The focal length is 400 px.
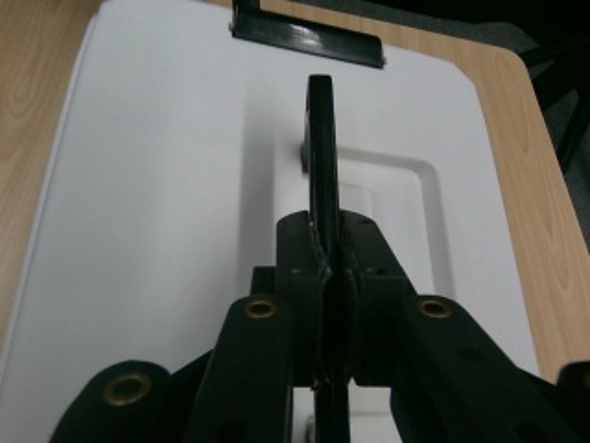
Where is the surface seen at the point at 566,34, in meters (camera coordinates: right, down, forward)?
(0.880, -0.606, 1.301)

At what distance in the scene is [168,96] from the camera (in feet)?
0.610

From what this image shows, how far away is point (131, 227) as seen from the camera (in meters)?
0.163

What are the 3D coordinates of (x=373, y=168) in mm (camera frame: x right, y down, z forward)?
(44, -29, 226)

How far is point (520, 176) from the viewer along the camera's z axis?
399 millimetres

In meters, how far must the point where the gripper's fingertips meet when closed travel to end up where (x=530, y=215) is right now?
0.344

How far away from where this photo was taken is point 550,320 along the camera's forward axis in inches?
13.36

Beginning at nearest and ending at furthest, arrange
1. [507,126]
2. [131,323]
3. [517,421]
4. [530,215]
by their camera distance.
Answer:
[517,421] < [131,323] < [530,215] < [507,126]

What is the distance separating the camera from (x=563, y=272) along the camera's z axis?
36.4 centimetres

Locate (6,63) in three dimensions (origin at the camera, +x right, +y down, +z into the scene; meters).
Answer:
(-0.224, -0.122, 0.305)

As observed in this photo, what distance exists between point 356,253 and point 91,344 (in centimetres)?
11.3

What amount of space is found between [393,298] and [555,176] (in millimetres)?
419

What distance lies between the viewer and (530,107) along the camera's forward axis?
44.6 cm

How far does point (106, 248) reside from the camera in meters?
0.158

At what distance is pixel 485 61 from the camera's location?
460 millimetres

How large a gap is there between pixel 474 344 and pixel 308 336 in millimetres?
31

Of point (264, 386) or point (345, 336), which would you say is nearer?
point (264, 386)

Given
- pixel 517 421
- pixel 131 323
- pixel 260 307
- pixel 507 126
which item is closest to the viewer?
pixel 517 421

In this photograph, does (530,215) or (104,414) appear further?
(530,215)

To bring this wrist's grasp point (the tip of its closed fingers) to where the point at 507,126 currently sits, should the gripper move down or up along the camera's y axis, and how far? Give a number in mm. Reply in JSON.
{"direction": "up", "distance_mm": 106}

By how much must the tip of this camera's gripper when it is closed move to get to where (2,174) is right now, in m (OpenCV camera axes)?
(-0.209, -0.039, 0.159)

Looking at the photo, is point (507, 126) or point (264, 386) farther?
point (507, 126)

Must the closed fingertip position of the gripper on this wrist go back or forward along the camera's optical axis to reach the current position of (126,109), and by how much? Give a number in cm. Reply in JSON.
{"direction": "forward", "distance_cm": 6.5}

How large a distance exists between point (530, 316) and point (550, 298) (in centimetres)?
3.0

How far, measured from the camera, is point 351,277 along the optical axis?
8.4 cm

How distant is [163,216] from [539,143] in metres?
0.413

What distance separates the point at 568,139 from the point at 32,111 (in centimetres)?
142.1
